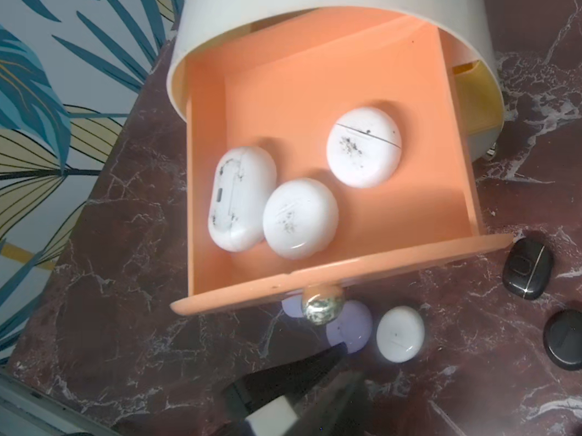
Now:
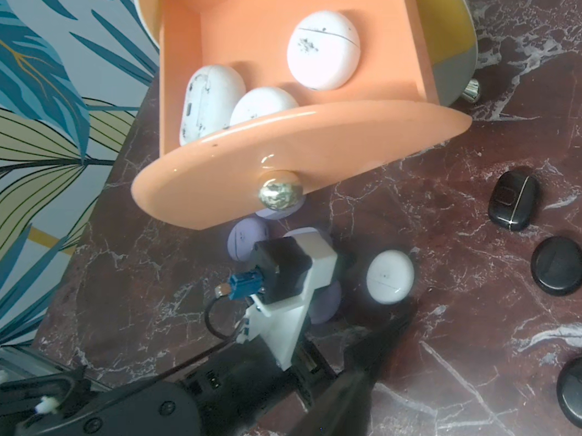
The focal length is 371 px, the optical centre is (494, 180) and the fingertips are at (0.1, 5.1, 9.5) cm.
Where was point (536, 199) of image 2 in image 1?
[550, 268]
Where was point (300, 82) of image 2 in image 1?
[339, 178]
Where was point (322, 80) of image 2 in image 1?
[363, 180]
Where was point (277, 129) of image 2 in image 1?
[338, 274]
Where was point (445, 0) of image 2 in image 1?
[483, 91]
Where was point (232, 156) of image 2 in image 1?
[288, 291]
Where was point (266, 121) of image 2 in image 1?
[325, 265]
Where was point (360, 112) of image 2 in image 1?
[421, 256]
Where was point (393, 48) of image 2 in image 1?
[438, 152]
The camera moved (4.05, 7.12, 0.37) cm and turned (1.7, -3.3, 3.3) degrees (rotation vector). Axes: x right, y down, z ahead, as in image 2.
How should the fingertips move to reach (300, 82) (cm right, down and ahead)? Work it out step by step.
In image 1: (339, 178)
Lens distortion: small
Corrected for the turn = (339, 178) rotated by (-1.7, 3.3, -3.3) degrees = (364, 197)
Shift in y = 197 − 82 = 115 px
Pixels from centre = 197 − 180 = 17 px
Depth = (focal length × move down − pixels from centre × move ahead) ÷ shift = (371 × 7.12 − 17 × 0.37) ÷ 115 = (2641.52 − 6.29) ÷ 115 = 2635.23 ÷ 115 = 22.9 cm
Right of the camera ≈ -12.0 cm
Down from the camera ≈ -5.7 cm
Offset = (right, down, depth) − fingertips = (-12.0, -5.7, 22.9) − (0.1, 5.1, 9.5) = (-12.1, -10.8, 13.4) cm
Between the fingers? no
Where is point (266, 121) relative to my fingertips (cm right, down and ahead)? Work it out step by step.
In image 1: (325, 265)
Lens distortion: small
Corrected for the turn = (325, 265) rotated by (-1.7, 3.3, -3.3) degrees = (354, 283)
Shift in y = 283 − 121 = 162 px
Pixels from centre = 283 − 180 = 103 px
Depth = (focal length × move down − pixels from centre × move ahead) ÷ shift = (371 × 7.12 − 103 × 0.37) ÷ 162 = (2641.52 − 38.11) ÷ 162 = 2603.41 ÷ 162 = 16.1 cm
Right of the camera ≈ -10.0 cm
Down from the camera ≈ -2.4 cm
Offset = (right, down, depth) − fingertips = (-10.0, -2.4, 16.1) − (0.1, 5.1, 9.5) = (-10.1, -7.5, 6.6) cm
Between the fingers? no
